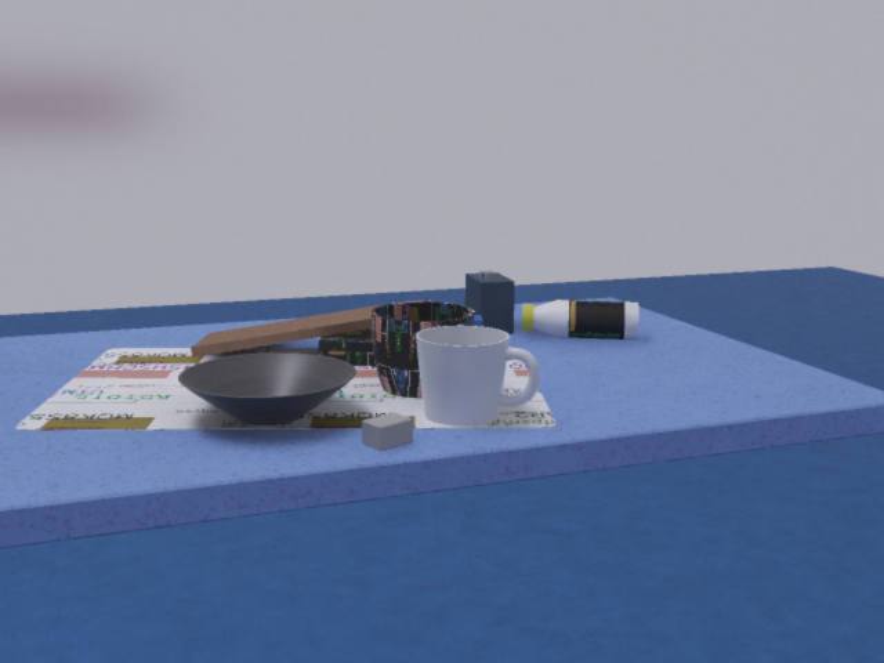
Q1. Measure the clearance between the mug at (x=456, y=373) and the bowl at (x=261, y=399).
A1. ~5.4 centimeters

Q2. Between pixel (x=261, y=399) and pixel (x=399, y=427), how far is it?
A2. ~11.0 centimeters

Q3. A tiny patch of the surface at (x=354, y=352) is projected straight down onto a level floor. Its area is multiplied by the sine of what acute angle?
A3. ~0 degrees

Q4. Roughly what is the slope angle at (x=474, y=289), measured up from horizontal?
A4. ~89 degrees

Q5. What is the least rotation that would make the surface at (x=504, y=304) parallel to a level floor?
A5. ~90 degrees

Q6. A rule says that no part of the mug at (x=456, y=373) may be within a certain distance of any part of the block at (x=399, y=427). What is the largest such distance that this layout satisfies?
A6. ~4.4 centimeters

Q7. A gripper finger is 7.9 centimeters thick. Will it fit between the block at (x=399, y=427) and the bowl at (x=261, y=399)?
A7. no

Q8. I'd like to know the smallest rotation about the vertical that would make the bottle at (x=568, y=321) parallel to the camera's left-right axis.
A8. ~7 degrees

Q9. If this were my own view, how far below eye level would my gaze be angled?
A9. ~12 degrees

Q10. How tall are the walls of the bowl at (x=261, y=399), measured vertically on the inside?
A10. ~3.4 centimeters

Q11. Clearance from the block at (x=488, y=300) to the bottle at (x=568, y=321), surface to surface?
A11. ~1.1 centimeters

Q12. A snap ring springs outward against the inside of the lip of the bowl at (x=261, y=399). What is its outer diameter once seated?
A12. ~14.3 centimeters

